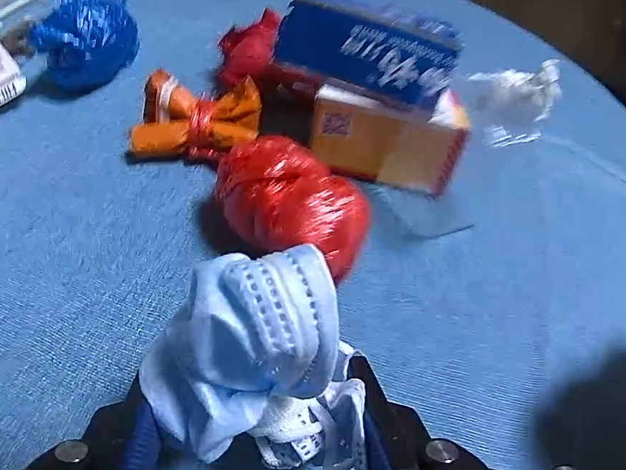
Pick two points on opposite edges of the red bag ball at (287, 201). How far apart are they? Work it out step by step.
Physical size ≈ 6.7 cm
Endpoints: (217, 171), (366, 234)
Size in pixels = √((366 − 217)² + (234 − 171)²) = 162 px
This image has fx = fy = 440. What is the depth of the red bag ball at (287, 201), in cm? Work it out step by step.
Distance from the camera = focal length × physical size ÷ size in pixels = 440 × 6.7 ÷ 162 = 18.2 cm
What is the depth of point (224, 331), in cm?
8.7
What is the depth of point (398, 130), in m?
0.212
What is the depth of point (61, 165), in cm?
23.4
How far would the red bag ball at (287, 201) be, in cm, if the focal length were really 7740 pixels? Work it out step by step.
Distance from the camera = focal length × physical size ÷ size in pixels = 7740 × 6.7 ÷ 162 = 320.1 cm
